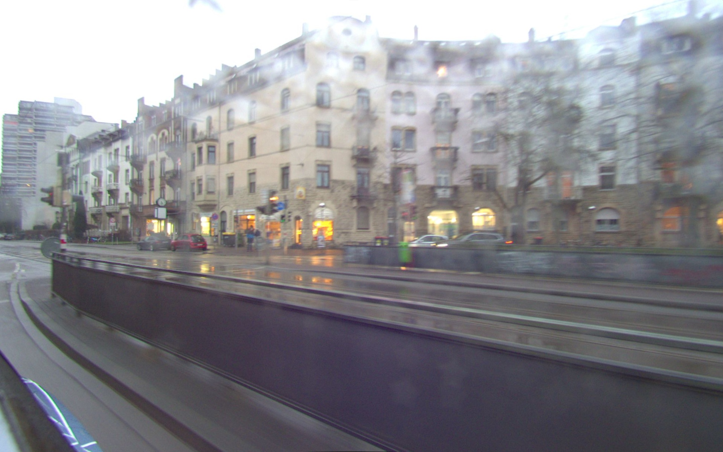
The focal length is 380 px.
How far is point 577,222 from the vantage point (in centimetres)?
3335

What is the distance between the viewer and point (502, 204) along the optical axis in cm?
3423

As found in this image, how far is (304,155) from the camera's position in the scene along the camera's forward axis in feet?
105

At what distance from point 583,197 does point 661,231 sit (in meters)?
6.19

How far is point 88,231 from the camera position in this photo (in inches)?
2287

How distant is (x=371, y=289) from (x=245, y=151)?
2774 centimetres

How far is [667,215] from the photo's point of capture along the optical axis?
114 ft

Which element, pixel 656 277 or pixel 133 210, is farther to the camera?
pixel 133 210

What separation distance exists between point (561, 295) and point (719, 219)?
3131 centimetres

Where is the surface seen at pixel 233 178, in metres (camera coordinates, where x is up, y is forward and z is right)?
(4.63, 38.67, -12.58)

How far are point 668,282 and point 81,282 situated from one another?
11.9m

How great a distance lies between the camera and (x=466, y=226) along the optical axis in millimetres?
34438

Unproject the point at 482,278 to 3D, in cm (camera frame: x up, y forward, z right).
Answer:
(-148, 1067, 358)

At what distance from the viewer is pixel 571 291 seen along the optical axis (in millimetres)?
8417

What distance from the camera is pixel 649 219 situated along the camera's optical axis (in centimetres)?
3123

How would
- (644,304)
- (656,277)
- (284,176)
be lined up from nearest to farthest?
(644,304) → (656,277) → (284,176)

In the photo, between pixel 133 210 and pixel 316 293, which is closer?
pixel 316 293

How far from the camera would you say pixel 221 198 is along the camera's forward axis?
40.1 m

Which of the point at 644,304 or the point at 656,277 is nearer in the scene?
the point at 644,304

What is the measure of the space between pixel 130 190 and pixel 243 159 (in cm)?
2678

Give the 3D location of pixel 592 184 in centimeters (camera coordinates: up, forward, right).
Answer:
(348, 3286, 2072)

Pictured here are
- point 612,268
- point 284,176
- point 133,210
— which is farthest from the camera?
point 133,210

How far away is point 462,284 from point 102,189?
2773 inches
